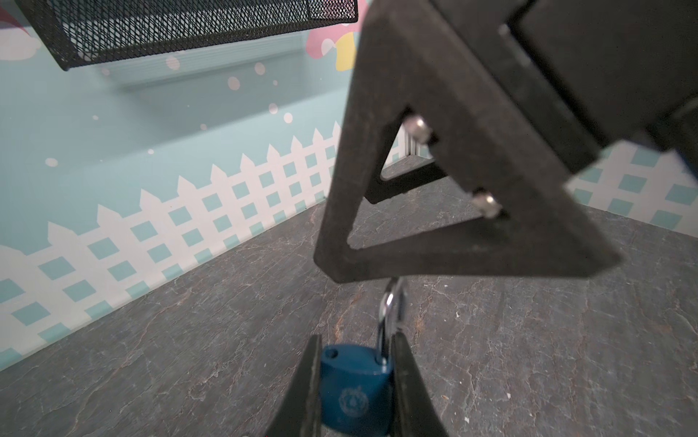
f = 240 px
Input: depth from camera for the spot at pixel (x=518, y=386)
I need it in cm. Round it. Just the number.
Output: 26
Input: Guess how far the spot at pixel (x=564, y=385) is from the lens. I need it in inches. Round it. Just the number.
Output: 10
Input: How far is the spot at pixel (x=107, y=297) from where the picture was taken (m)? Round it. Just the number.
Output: 0.45
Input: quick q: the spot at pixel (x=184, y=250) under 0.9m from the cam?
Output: Yes
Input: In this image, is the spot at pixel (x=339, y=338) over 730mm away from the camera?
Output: No
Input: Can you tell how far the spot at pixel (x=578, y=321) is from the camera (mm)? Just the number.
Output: 309
